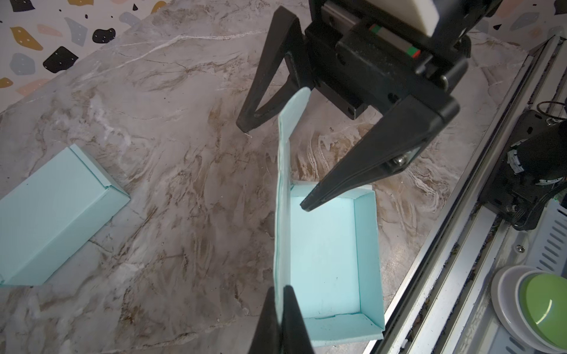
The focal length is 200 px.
So how far is the paper box at pixel column 325, row 254 from the point at column 232, row 260?
Approximately 12.8 cm
Next: the point at column 85, row 98 or the point at column 232, row 260, which is closer to the camera?
The point at column 232, row 260
What is the distance between the camera and the paper box at pixel column 325, row 254?
Approximately 25.4 cm
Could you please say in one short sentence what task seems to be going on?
A robot seems to be opening or closing a cardboard box.
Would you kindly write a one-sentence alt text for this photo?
Black robot grippers work around pale teal boxes on a marbled surface.
What depth does the camera see the point at column 211, row 158 at?
Approximately 33.2 cm
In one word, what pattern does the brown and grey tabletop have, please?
Marbled
